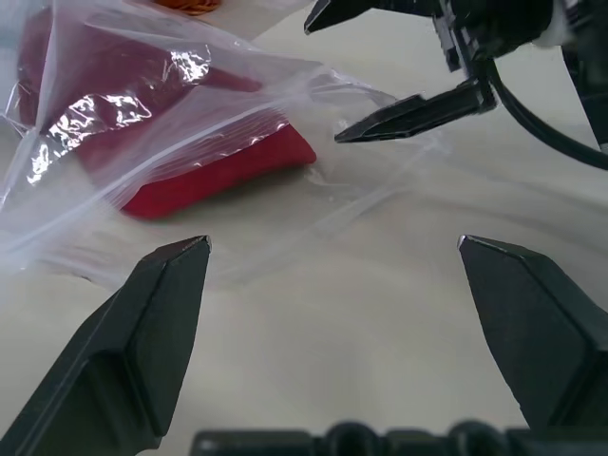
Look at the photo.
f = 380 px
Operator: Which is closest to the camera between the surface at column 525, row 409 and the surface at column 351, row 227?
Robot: surface at column 525, row 409
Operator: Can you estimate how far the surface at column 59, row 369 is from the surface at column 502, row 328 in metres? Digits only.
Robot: 0.087
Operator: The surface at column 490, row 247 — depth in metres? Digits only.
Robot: 0.090
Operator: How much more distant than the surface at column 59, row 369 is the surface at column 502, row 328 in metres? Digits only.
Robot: 0.022
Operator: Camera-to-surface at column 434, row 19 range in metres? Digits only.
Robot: 0.179
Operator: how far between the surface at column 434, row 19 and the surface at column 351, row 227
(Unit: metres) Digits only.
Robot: 0.117
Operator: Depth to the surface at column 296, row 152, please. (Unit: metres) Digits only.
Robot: 0.240
